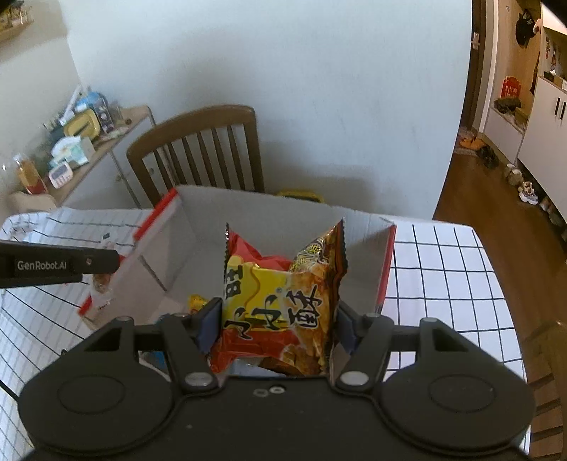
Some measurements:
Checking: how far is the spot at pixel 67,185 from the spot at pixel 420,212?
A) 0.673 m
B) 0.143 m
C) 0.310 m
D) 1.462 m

D) 1.462 m

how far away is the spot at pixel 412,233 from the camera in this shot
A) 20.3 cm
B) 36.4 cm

B) 36.4 cm

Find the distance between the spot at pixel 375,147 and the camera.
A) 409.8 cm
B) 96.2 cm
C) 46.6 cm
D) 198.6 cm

B) 96.2 cm

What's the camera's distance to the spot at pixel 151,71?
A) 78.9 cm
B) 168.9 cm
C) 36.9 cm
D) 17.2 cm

A) 78.9 cm

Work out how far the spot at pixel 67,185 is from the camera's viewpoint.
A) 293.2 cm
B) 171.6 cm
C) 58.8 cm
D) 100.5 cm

C) 58.8 cm

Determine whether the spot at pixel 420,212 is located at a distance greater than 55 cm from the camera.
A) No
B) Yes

B) Yes

